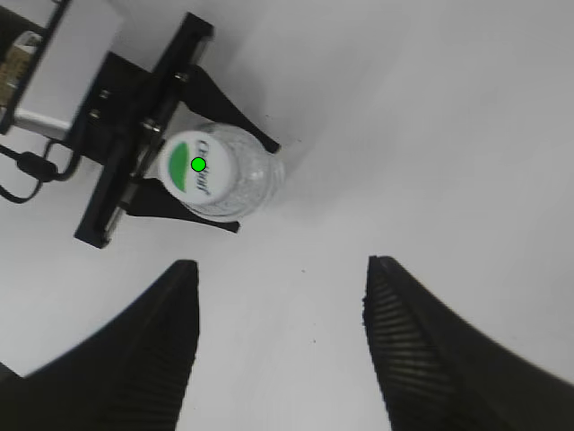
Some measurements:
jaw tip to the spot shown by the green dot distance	8.4 cm
